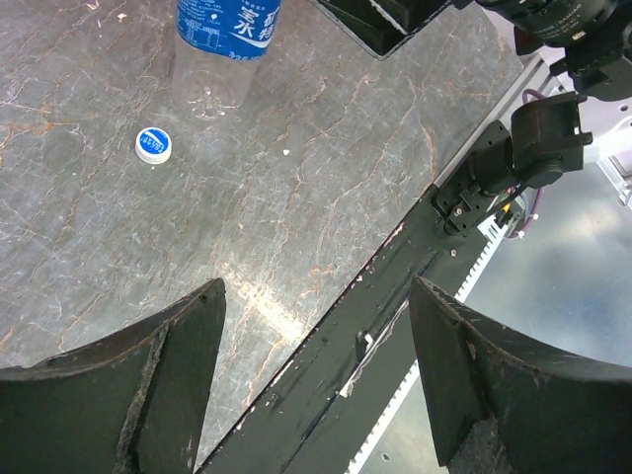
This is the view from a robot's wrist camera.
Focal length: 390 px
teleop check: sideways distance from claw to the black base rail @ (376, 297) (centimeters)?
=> 6.3 cm to the right
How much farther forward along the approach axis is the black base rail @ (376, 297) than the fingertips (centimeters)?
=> Roughly 14.7 cm
